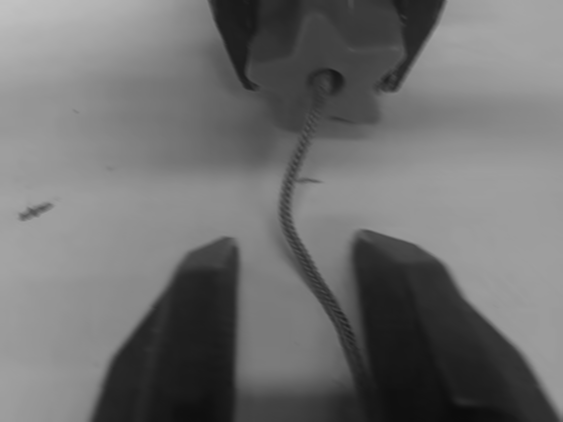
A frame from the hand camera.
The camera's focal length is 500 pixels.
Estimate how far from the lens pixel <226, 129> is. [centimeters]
12.0
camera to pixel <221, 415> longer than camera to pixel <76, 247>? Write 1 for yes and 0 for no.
0
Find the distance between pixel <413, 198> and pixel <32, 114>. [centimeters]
9.7
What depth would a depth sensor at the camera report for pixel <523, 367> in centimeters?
6.5
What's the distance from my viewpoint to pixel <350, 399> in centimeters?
8.9
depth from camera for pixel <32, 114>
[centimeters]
12.4
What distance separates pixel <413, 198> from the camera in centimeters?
11.0
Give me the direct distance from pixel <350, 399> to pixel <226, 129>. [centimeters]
6.7
